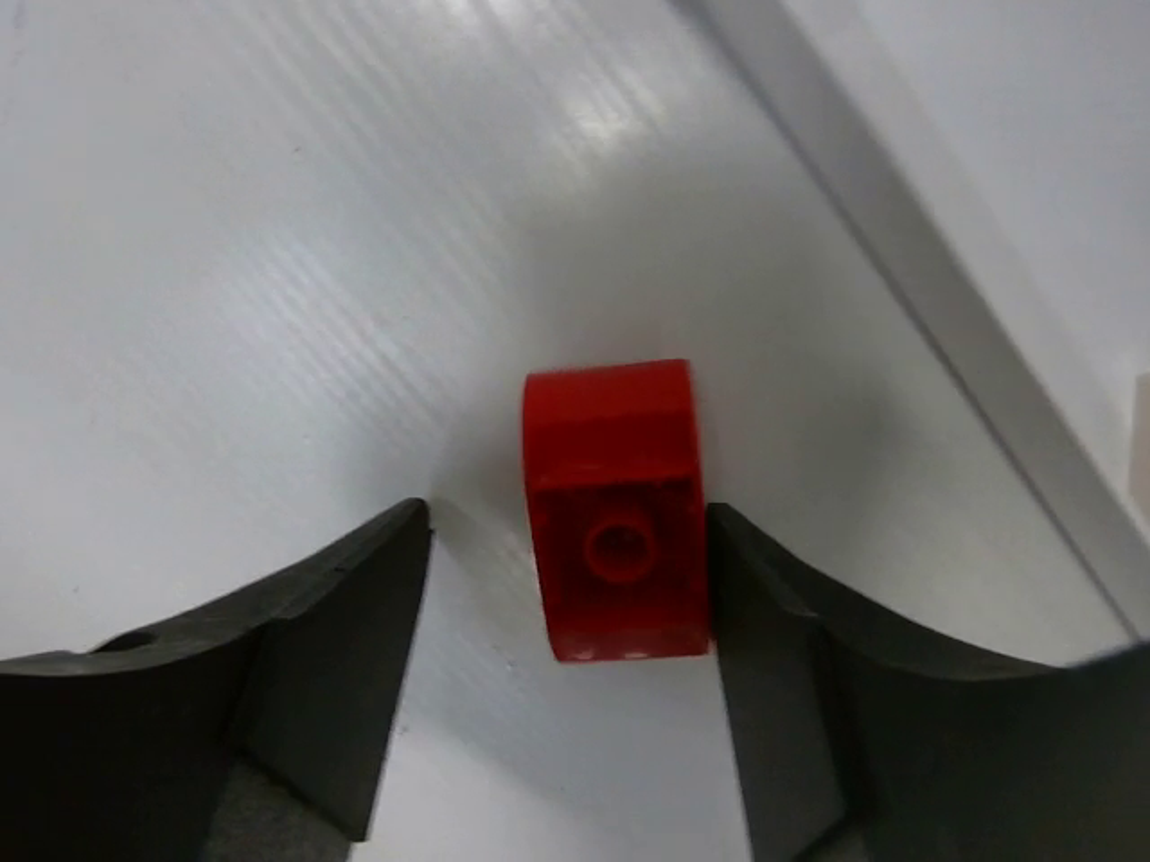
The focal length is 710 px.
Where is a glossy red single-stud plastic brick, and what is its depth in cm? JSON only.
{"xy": [613, 474], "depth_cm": 12.0}
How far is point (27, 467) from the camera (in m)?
0.15
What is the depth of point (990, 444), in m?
0.14
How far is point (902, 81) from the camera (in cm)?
11.8
